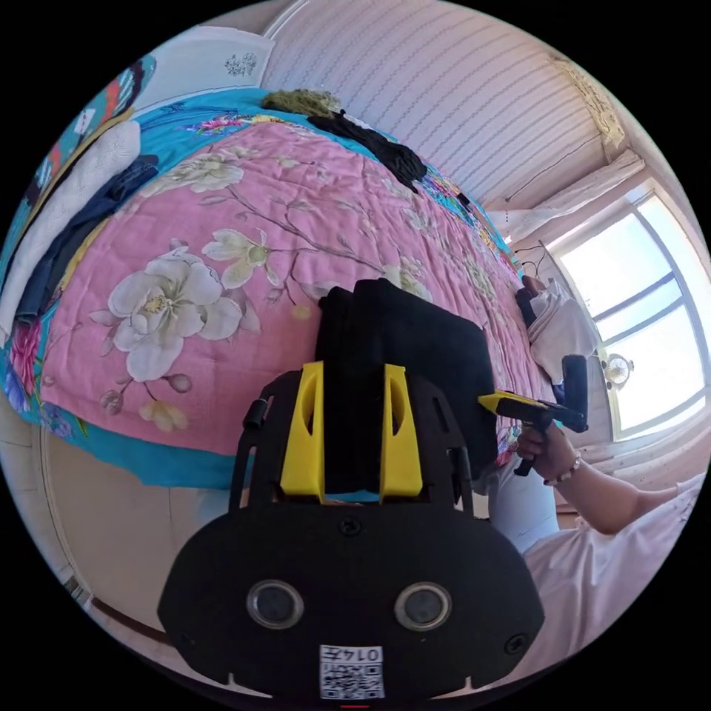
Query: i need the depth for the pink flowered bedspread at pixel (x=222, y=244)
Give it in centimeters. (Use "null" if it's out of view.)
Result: about 21.3 centimeters
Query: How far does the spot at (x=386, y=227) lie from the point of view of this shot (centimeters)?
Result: about 43.7 centimeters
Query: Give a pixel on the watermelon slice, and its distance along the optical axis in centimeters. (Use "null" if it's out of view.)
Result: null
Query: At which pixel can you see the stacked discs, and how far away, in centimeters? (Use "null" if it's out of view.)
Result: null
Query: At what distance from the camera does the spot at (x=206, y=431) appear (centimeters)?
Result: about 17.3 centimeters
